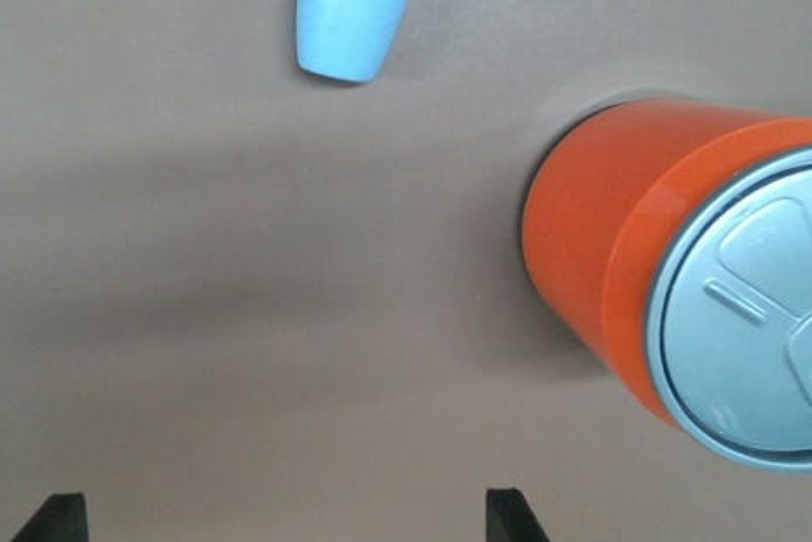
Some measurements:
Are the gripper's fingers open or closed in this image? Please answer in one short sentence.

The gripper's fingers are open.

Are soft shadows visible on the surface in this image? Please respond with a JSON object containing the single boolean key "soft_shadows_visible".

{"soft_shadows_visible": true}

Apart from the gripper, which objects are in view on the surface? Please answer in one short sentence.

An orange can with a silver top and a partly visible, tapered light blue object are in view.

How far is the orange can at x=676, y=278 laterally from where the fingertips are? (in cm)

17.4 to the right

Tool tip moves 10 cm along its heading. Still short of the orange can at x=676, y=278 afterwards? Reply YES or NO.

YES

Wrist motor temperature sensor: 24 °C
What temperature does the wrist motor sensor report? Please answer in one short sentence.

The wrist motor sensor reports a temperature of 24 °C.

